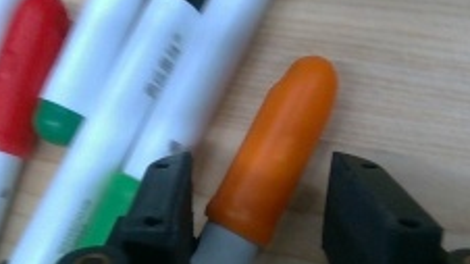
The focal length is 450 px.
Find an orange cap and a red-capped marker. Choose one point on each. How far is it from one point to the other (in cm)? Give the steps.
Orange cap: at (248, 202), depth: about 10.4 cm
Red-capped marker: at (1, 136), depth: about 12.0 cm
Difference across the image: about 6.7 cm
Depth difference = 12.0 - 10.4 = 1.6 cm
Total distance = sqrt(difference across the image^2 + depth difference^2) = sqrt(6.7^2 + 1.6^2) = 6.9 cm
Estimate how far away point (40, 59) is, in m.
0.123
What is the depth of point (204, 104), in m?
0.113
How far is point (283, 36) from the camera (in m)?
0.126
